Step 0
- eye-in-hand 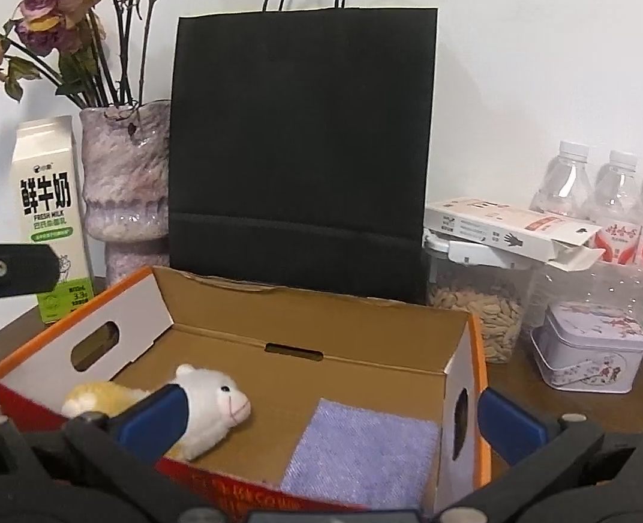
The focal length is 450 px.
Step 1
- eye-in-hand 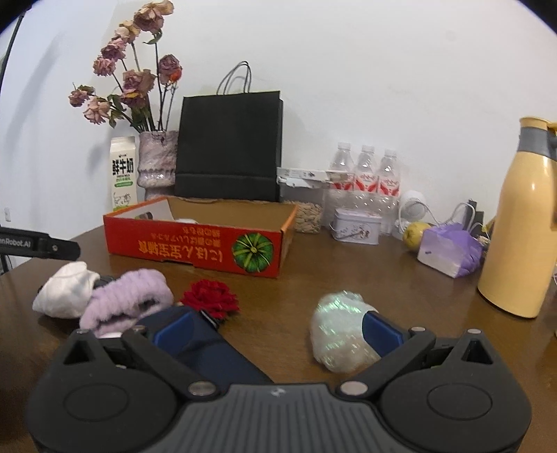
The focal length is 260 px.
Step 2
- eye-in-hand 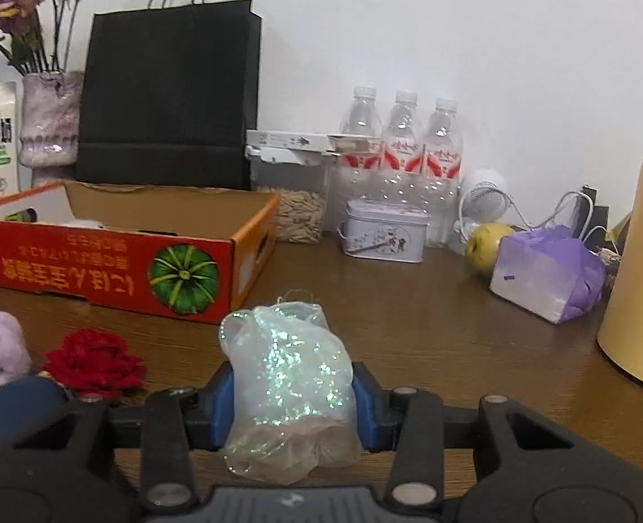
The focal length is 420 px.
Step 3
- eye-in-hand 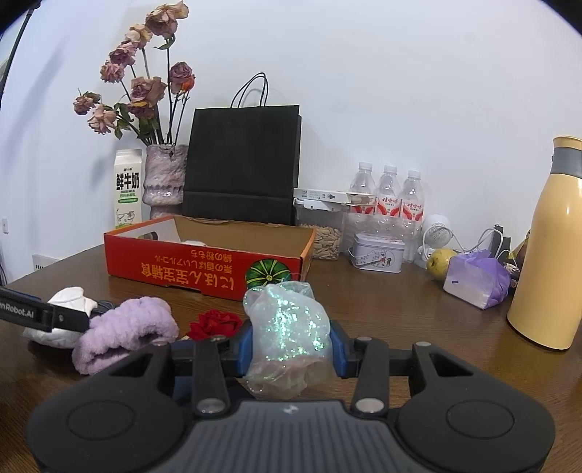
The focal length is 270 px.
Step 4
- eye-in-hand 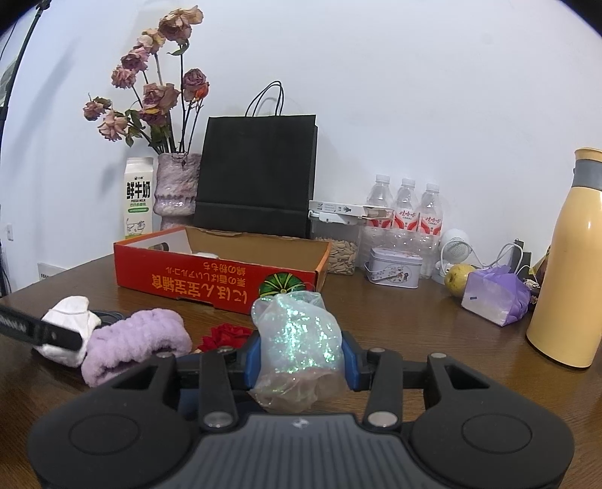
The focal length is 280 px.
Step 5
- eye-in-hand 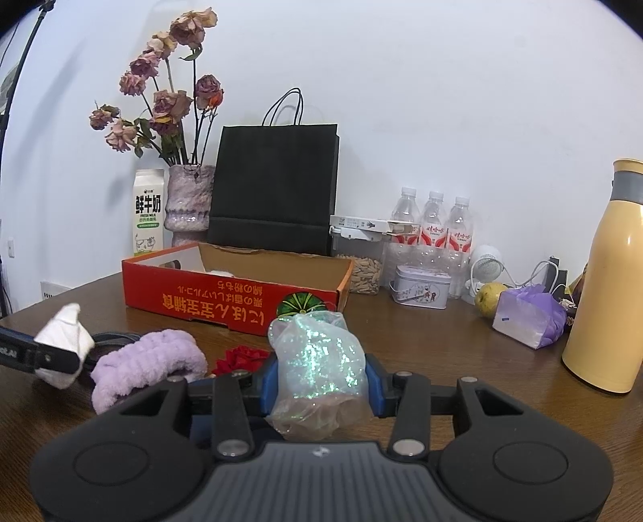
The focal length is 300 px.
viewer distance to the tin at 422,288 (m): 0.530
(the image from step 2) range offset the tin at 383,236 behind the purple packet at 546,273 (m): 0.128
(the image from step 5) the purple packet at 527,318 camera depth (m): 0.387
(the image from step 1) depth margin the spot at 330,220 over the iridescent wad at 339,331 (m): 0.445
